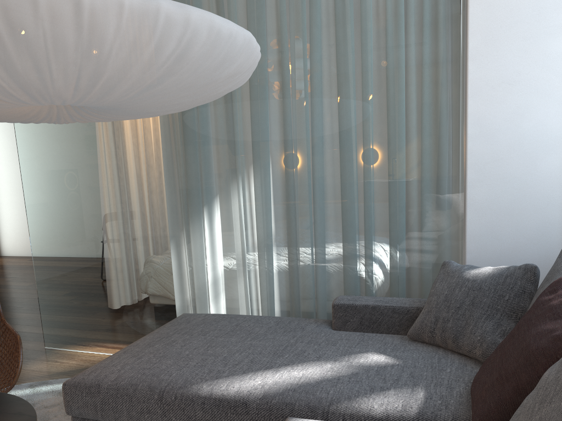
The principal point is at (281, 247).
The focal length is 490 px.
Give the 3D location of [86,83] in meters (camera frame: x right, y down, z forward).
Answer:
(-0.53, -0.45, 1.33)

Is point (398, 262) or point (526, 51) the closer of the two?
point (526, 51)

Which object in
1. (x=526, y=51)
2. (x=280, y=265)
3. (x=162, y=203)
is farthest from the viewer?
(x=162, y=203)

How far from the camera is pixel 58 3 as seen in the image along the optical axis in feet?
3.50

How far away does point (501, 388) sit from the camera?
1.36 m

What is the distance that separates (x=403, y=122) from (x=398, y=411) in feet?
4.86

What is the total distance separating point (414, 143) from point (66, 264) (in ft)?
7.93

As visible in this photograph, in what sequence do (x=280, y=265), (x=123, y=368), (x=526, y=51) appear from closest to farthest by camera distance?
(x=123, y=368) < (x=526, y=51) < (x=280, y=265)

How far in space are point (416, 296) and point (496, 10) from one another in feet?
4.66

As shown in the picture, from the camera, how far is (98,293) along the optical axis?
3292 millimetres

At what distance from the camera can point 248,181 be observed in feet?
9.13

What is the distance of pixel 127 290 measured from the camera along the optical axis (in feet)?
10.5

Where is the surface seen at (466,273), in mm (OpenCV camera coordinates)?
(787, 114, 2063)

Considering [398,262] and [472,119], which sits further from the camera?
[398,262]

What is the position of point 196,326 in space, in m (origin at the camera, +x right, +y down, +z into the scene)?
(-0.43, 0.41, 2.48)

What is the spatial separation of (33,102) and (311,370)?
1.31 m

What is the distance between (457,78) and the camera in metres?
2.33

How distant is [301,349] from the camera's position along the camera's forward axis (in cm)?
208

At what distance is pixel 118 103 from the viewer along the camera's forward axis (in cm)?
157

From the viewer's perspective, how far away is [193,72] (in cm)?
145

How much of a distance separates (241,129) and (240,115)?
0.26 ft

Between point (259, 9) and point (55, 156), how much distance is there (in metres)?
1.65

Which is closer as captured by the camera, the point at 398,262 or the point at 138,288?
the point at 398,262
